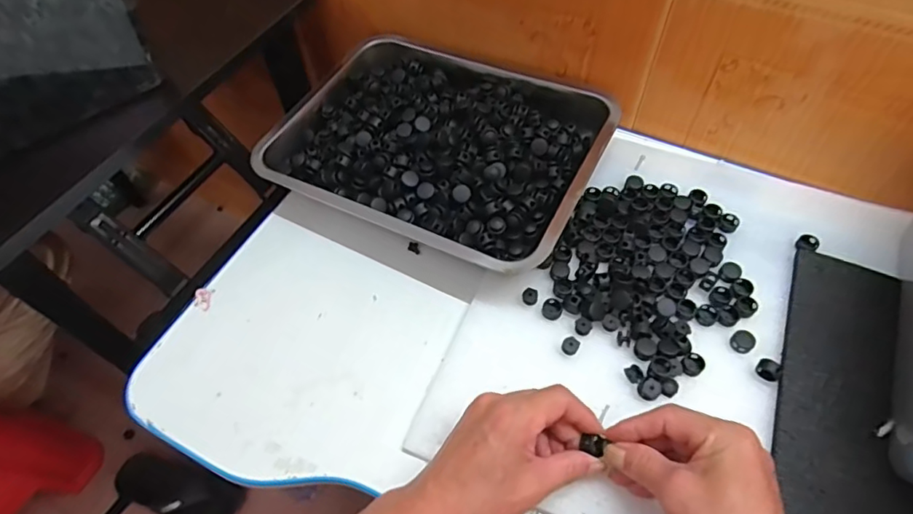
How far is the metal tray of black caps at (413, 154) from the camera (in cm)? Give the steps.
Edge pixels: (288, 113), (568, 221)
Real span ~ 30.7 cm
Span in the image = sqrt((568 - 288)**2 + (221 - 113)**2) = 300 px
Focal length ~ 540 px
Distance from the camera = focal length * real span / span in the image = 540 * 30.7 / 300 = 55.3 cm
